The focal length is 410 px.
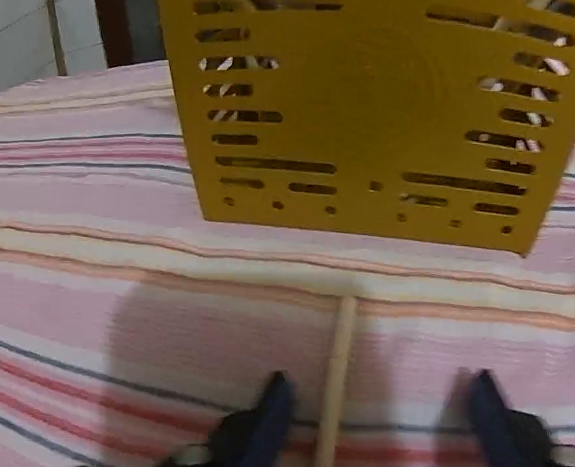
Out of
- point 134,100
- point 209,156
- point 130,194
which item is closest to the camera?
point 209,156

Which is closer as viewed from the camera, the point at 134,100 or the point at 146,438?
the point at 146,438

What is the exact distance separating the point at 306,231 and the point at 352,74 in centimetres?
7.3

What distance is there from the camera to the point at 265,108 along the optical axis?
143mm

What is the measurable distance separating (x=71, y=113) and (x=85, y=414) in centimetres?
25.6

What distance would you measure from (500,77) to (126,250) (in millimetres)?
165

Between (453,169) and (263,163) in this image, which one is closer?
(453,169)

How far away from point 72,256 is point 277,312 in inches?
4.26

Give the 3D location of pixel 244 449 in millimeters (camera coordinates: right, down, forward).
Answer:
(-12, 47, 81)

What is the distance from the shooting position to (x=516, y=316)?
13.3cm

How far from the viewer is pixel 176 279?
0.533ft

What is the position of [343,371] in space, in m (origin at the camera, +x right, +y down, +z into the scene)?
(0.017, 0.044, 0.126)

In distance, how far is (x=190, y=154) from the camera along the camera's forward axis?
0.543 feet

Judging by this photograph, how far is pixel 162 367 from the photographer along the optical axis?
0.441 feet

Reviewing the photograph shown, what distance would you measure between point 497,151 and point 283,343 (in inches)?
4.06

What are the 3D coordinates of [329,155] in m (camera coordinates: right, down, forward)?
(0.015, -0.029, 0.150)

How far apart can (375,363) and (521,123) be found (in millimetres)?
98

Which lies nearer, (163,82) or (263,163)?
(263,163)

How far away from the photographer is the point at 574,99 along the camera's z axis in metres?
0.108

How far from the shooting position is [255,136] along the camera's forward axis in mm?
156

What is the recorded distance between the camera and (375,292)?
0.488ft

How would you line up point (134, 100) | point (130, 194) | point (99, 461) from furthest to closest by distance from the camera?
point (134, 100) → point (130, 194) → point (99, 461)

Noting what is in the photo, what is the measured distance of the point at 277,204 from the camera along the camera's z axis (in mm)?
174
